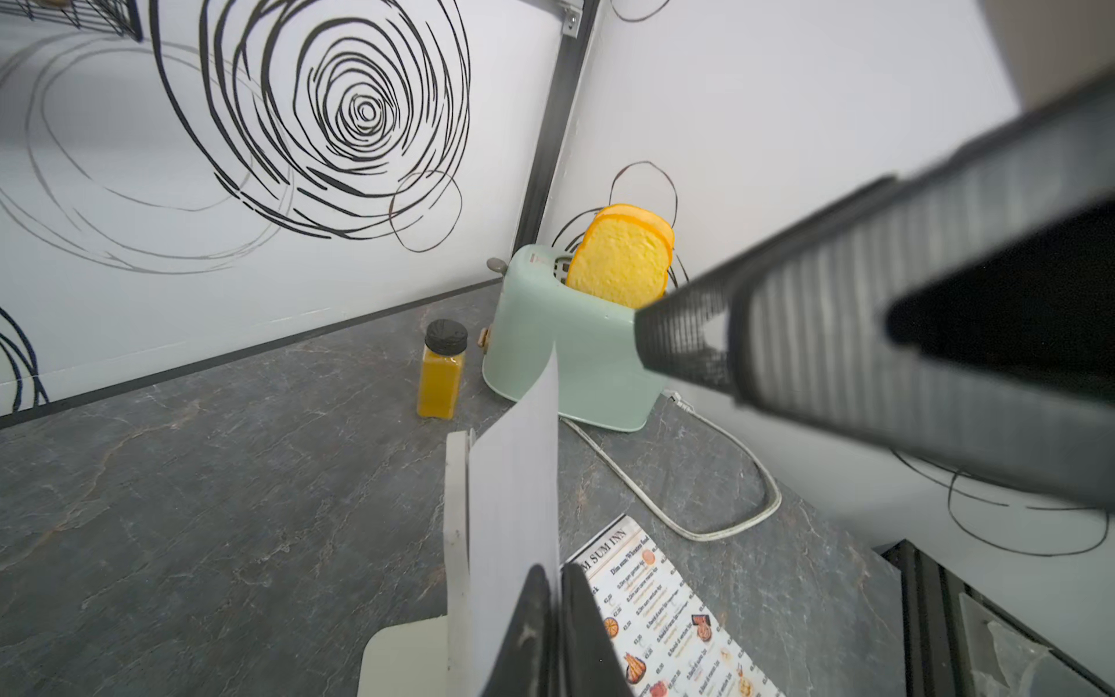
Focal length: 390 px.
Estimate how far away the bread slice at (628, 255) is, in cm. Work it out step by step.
Actual span ≈ 9.9 cm
Edges: (582, 240), (668, 268)
Span in pixels = √((668 − 582)² + (268 − 240)²) = 90 px
Distance from the camera = focal length × actual span / span in pixels = 390 × 9.9 / 90 = 42.9 cm
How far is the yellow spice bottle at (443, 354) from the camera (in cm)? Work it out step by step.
Actual span ≈ 10.8 cm
Edges: (435, 417), (448, 320)
Span in pixels = √((448 − 435)² + (417 − 320)²) = 98 px
Distance from the camera = focal length × actual span / span in pixels = 390 × 10.8 / 98 = 43.0 cm
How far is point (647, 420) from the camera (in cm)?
56.0
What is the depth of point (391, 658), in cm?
28.3
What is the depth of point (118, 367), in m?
0.392
